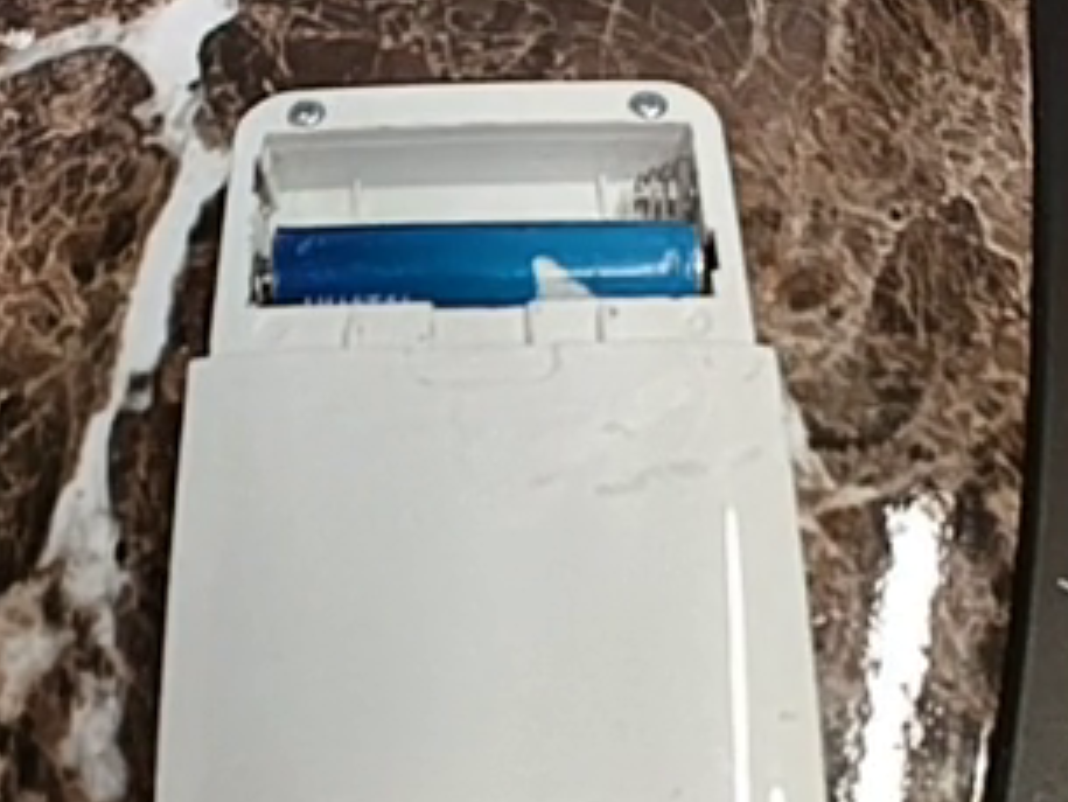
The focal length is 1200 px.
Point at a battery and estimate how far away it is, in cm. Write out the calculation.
Pixel: (453, 264)
Opposite edges: (270, 270), (701, 260)
Size in pixels = sqrt((701 - 270)**2 + (270 - 260)**2) = 431 px
Physical size ~ 4.2 cm
Depth = focal length * physical size / size in pixels = 1200 * 4.2 / 431 = 11.7 cm
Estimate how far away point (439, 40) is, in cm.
14.6
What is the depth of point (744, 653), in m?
0.10
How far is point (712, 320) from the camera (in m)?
0.11
